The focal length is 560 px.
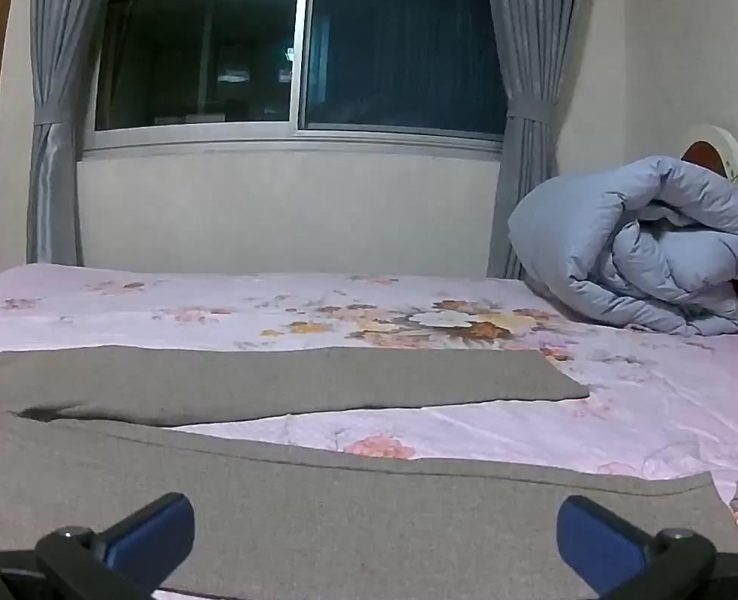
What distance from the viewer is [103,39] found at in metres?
1.843

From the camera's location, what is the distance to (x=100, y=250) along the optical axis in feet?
6.230

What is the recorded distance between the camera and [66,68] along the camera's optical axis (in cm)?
165.3

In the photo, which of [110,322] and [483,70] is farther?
[483,70]

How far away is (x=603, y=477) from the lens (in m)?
0.393

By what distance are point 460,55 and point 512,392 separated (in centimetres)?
167.7

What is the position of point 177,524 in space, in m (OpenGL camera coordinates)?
(-0.042, -0.048, -0.109)

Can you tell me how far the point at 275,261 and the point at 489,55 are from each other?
43.22 inches

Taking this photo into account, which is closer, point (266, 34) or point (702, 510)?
point (702, 510)

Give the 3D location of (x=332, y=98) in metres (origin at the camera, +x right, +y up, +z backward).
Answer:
(-0.132, 0.734, -1.937)

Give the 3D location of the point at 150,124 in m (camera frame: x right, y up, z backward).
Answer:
(-0.812, 0.676, -1.915)

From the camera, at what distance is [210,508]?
0.344 meters

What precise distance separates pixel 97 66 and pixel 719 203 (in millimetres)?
2069

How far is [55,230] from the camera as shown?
1746mm

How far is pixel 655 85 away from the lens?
1.623 meters

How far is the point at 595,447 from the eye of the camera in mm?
459

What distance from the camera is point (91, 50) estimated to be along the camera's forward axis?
70.28 inches

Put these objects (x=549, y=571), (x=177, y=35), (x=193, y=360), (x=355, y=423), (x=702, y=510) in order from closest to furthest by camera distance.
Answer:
(x=549, y=571) → (x=702, y=510) → (x=355, y=423) → (x=193, y=360) → (x=177, y=35)

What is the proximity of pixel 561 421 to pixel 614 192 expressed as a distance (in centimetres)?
55.5

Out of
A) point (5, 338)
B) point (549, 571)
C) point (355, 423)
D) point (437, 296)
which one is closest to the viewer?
point (549, 571)

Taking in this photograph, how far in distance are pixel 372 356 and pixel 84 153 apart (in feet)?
5.688

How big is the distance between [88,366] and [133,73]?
1.706 metres
